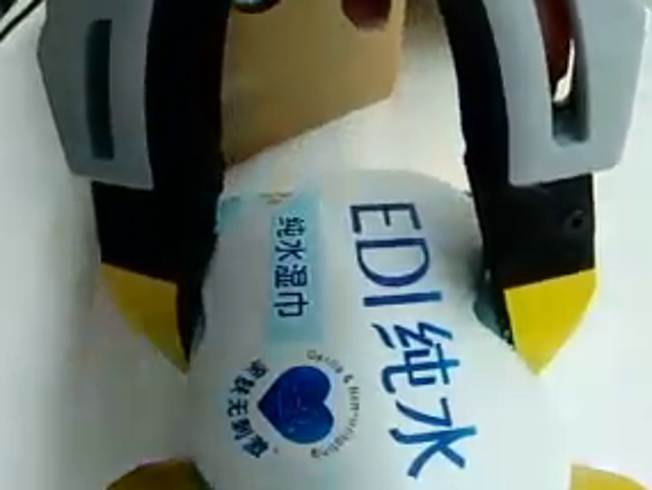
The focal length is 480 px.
Query: Not the pixel distance, the real one: how far is the spot at pixel 1,337 from the spot at pixel 383,388?
Result: Roughly 0.176 m
Query: What is the depth value of the spot at pixel 527,24?
Result: Roughly 0.057 m
Query: Find which of the spot at pixel 1,337 and the spot at pixel 225,422 lies farther from the camera.
Result: The spot at pixel 1,337
Query: What's the camera depth reading for the spot at pixel 42,310?
Result: Roughly 0.181 m
Query: At what distance from the camera does the spot at pixel 316,117 appear?
Result: Roughly 0.241 m
